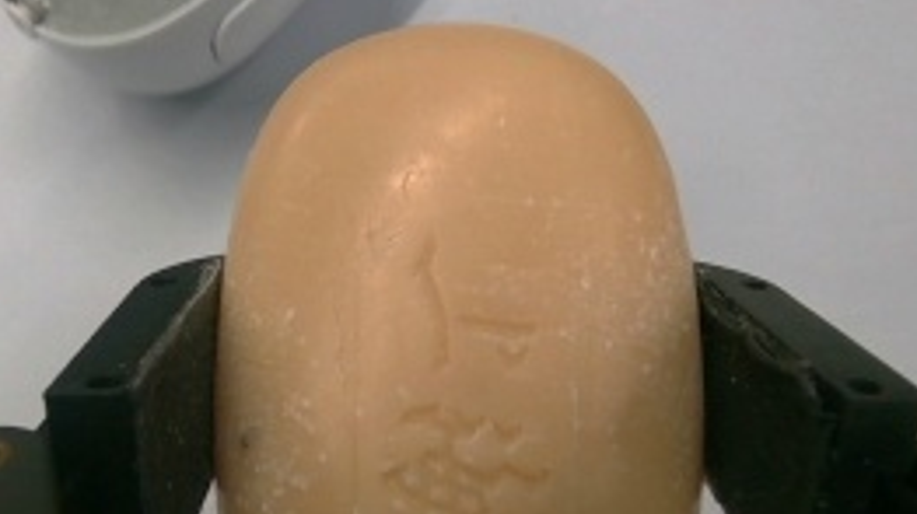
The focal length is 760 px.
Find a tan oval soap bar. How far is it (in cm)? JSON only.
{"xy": [460, 358], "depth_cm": 8.0}
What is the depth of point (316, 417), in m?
0.08
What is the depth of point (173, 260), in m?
0.22
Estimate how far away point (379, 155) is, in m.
0.09
